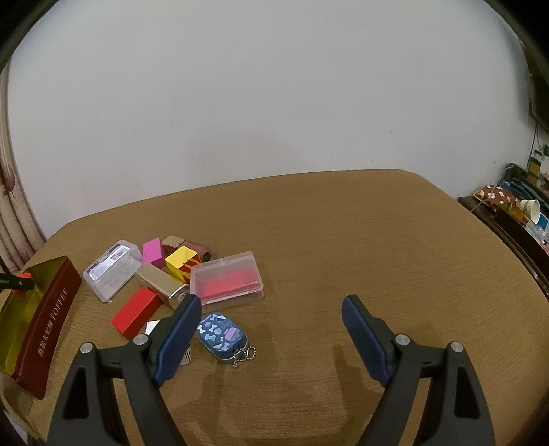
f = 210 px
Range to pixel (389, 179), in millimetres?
416 millimetres
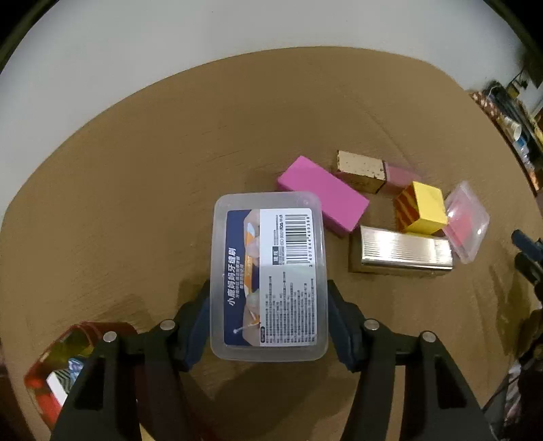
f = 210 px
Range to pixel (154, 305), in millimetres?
140 millimetres
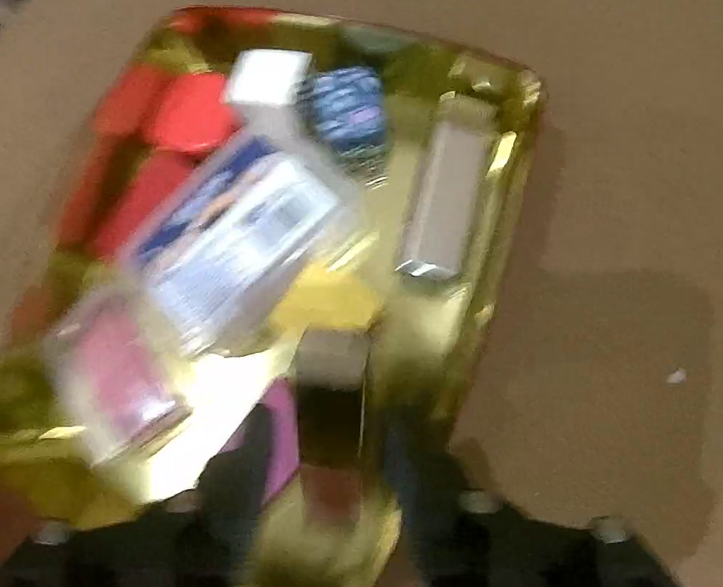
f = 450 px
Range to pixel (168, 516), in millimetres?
76 millimetres
